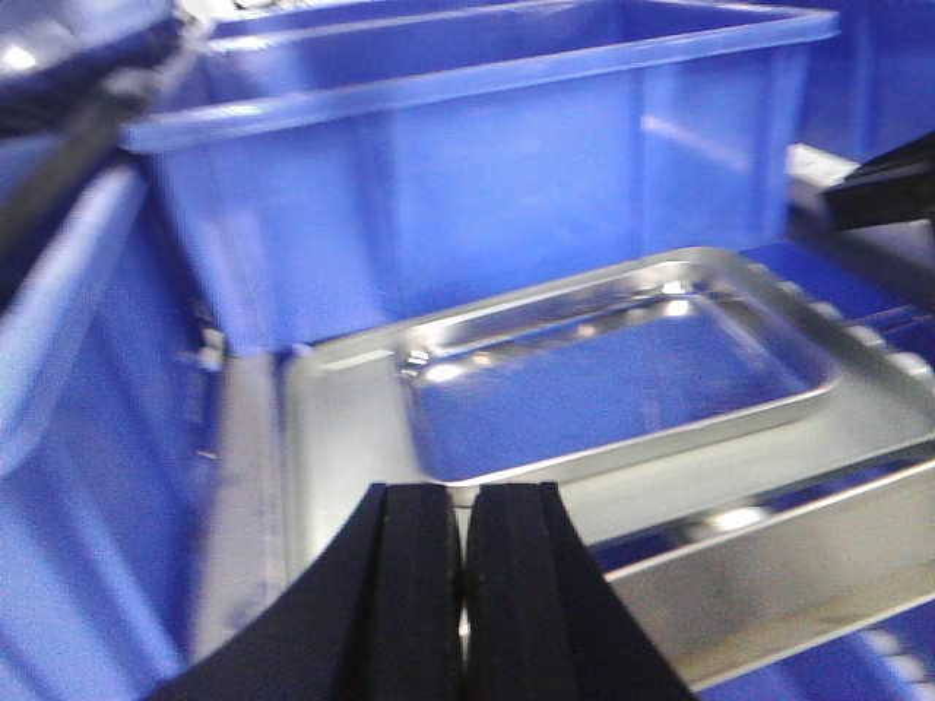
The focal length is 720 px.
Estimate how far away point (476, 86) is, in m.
0.436
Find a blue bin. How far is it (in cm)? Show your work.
Pixel: (384, 171)
Edge pixels: (170, 213), (802, 76)
Apparent size = √((802 - 170)² + (213 - 76)²) = 647 px
Actual size ≈ 43.4 cm
Distance from the camera = focal length · actual size / apparent size = 720 · 43.4 / 647 = 48.3 cm
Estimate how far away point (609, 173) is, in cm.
50.4
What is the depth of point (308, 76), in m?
0.749
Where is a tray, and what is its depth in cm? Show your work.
Pixel: (523, 415)
Edge pixels: (409, 423), (789, 325)
Apparent size = √((789 - 409)² + (423 - 325)²) = 392 px
Actual size ≈ 22.8 cm
Distance from the camera = focal length · actual size / apparent size = 720 · 22.8 / 392 = 41.9 cm
